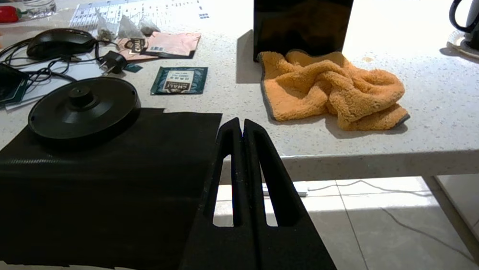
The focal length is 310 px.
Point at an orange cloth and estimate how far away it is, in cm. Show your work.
Pixel: (315, 86)
Opposite edges: (263, 89), (404, 92)
Span in pixels = √((404 − 263)² + (92 − 89)²) = 141 px
Actual span ≈ 16.3 cm
Distance = focal length × actual span / span in pixels = 310 × 16.3 / 141 = 35.8 cm
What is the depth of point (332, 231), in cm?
120.5
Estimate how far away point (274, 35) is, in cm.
44.5
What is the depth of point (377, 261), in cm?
110.7
